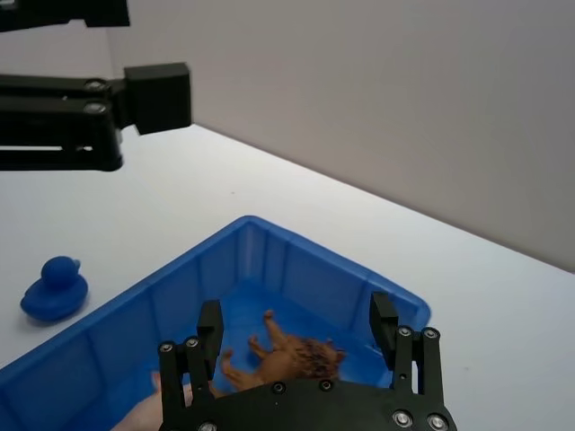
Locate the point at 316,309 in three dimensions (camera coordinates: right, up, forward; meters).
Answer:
(0.028, -0.085, 0.323)

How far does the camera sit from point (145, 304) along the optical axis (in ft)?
0.823

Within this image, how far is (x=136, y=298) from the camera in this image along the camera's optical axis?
0.792 ft

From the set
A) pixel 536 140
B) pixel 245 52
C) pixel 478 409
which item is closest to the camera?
pixel 478 409

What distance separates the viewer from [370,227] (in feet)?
1.505

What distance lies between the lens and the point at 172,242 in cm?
40.0

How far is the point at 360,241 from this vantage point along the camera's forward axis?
0.433m

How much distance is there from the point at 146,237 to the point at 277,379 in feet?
0.772

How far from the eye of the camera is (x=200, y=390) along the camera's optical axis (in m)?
0.127

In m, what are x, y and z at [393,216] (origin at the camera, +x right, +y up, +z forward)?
(0.147, -0.001, 0.486)

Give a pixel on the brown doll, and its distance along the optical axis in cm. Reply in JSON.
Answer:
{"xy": [289, 357], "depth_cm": 25.7}

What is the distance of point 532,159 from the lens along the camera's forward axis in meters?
0.402

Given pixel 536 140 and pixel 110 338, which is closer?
pixel 110 338

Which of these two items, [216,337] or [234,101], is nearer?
[216,337]

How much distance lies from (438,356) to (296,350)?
0.448ft

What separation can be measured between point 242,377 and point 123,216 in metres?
0.273

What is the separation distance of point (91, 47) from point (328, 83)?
0.507 m

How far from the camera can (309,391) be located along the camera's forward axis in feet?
0.363

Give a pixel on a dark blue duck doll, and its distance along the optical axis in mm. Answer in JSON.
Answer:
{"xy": [54, 289], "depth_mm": 296}
